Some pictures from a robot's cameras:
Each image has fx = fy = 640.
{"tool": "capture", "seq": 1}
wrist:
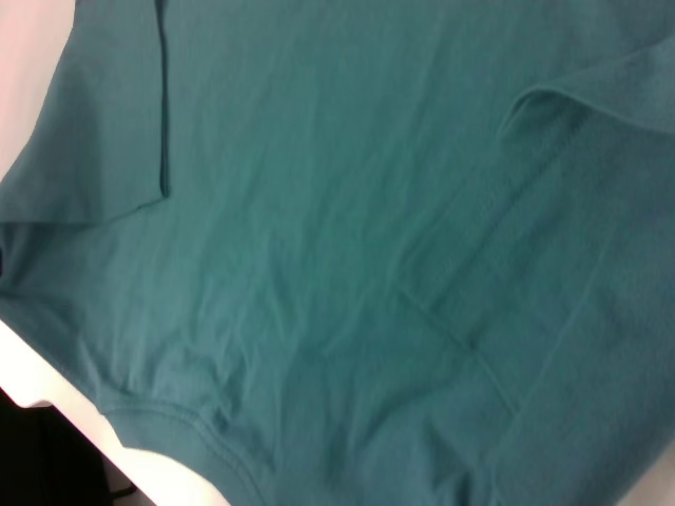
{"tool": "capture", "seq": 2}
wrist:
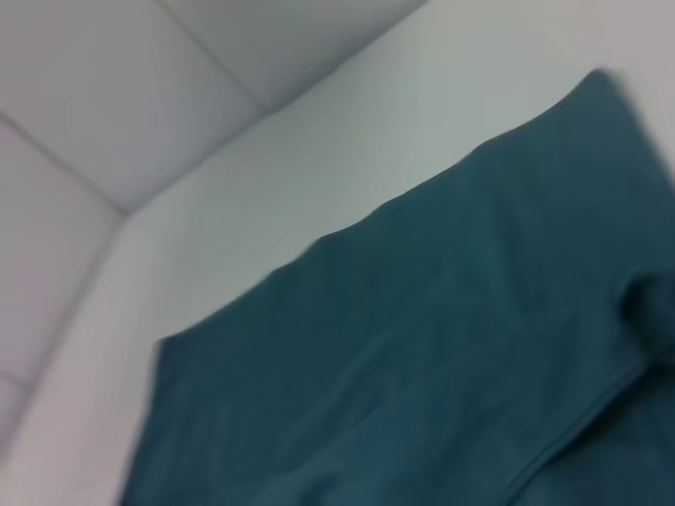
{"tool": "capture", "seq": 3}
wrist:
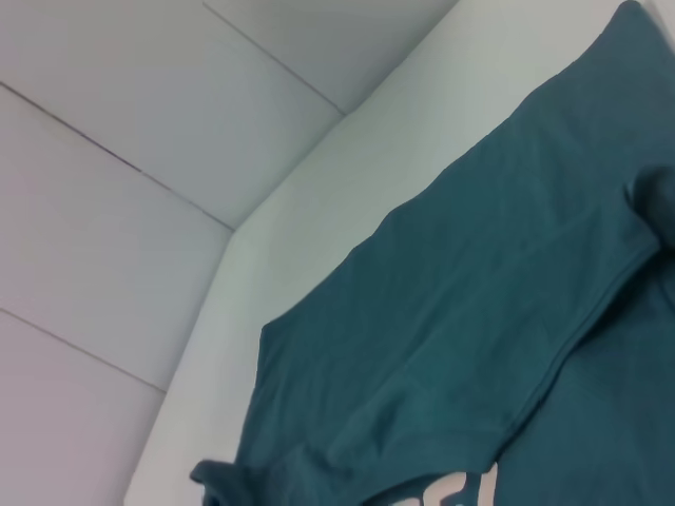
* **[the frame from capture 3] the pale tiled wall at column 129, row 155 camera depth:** 118.3 cm.
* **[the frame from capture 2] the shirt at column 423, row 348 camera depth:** 42.8 cm.
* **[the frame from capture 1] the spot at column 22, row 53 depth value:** 58.1 cm.
